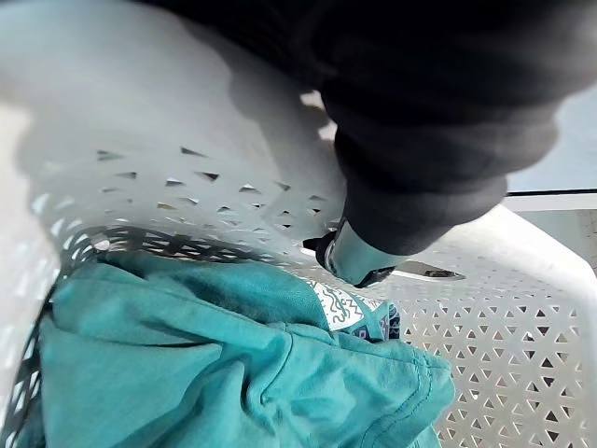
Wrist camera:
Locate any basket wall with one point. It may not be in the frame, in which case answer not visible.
(523,317)
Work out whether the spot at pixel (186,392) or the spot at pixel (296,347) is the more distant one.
The spot at pixel (296,347)
